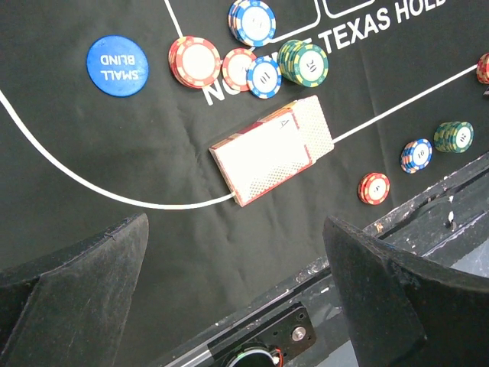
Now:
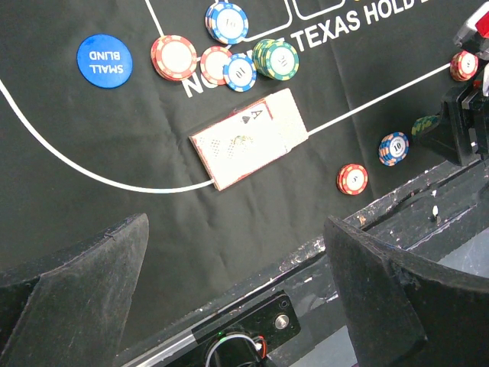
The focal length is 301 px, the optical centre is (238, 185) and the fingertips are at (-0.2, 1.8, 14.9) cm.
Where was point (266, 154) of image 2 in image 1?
[289, 166]
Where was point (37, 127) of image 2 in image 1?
[43, 141]
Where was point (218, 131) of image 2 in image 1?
[240, 143]
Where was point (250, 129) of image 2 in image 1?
[275, 140]
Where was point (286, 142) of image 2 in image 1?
[311, 153]
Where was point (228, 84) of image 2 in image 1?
[252, 90]
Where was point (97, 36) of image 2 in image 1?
[109, 38]
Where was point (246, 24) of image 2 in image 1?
[273, 23]
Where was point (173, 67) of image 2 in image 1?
[195, 74]
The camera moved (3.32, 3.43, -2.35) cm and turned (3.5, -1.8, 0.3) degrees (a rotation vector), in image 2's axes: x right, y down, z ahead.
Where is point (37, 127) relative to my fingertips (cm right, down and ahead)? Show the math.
Match in image 1: (43, 141)
Lens distortion: small
Without the rotation = (43, 141) rotated by (-3.5, 1.8, -0.3) degrees = (57, 161)
Disparity in y = 161 - 127 = 34 px
Pixels from centre = 161 - 185 = -24 px
Depth = (focal length · move down - pixels from centre · move ahead) / disparity = (301 · 3.43 - (-24) · (-2.35)) / 34 = (1032.43 - 56.4) / 34 = 976.03 / 34 = 28.7 cm
Right of the camera ≈ -19.5 cm
Down from the camera ≈ -5.7 cm
Offset = (right, down, depth) - fingertips = (-19.5, -5.7, 28.7) - (-0.2, 1.8, 14.9) = (-19.3, -7.5, 13.8) cm
Would closing now pinch that exact spot? no
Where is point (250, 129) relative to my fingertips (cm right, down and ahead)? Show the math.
Match in image 1: (275, 140)
Lens distortion: small
Without the rotation = (275, 140) rotated by (-3.5, 1.8, -0.3) degrees = (284, 158)
Disparity in x = 284 - 250 = 34 px
Pixels from centre = 284 - 238 = 46 px
Depth = (focal length · move right - pixels from centre · move ahead) / disparity = (301 · 3.32 - 46 · (-2.35)) / 34 = (999.32 - (-108.1)) / 34 = 1107.42 / 34 = 32.6 cm
Right of the camera = (x - centre x) · depth / focal length = (250 - 238) · 32.6 / 301 = 1.3 cm
Down from the camera = (y - centre y) · depth / focal length = (129 - 185) · 32.6 / 301 = -6.1 cm
Offset = (right, down, depth) - fingertips = (1.3, -6.1, 32.6) - (-0.2, 1.8, 14.9) = (1.5, -7.9, 17.7) cm
Would closing now pinch that exact spot? no
